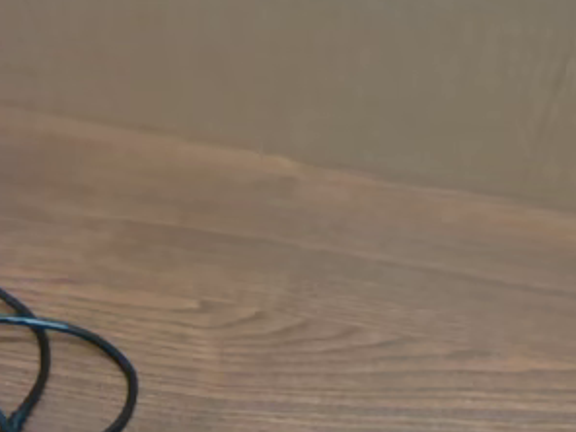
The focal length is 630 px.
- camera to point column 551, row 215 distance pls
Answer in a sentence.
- It's 589 millimeters away.
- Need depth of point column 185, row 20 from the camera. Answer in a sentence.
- I'd say 594 millimeters.
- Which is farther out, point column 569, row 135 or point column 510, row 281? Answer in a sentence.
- Point column 569, row 135 is farther.
